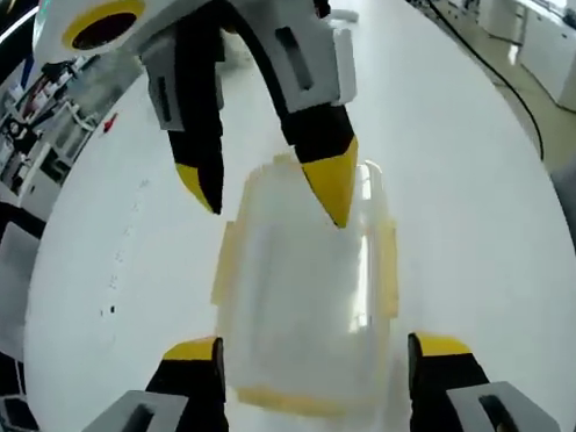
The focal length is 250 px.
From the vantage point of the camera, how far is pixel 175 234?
0.963 feet

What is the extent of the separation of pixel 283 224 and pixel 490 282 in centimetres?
21.5

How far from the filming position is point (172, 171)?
362 mm

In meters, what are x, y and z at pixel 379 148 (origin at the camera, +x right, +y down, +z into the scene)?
(0.106, -0.081, 0.270)

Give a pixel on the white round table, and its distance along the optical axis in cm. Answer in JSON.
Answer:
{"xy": [460, 165], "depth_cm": 22.8}

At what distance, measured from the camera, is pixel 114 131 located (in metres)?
0.588

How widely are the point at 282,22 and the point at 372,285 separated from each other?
19.9 cm

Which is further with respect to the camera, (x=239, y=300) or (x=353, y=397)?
(x=239, y=300)

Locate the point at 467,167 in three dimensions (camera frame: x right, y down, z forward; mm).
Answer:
(202, -58, 224)

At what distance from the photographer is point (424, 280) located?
186 mm

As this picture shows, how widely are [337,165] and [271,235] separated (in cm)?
15.8

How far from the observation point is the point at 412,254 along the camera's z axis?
0.201m

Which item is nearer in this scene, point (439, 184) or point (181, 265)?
point (439, 184)

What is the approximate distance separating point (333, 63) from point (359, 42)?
1.670ft

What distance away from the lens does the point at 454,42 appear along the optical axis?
0.375 metres

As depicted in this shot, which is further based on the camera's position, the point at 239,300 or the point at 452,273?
the point at 239,300

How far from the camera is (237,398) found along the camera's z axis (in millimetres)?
173

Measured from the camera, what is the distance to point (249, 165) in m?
0.313
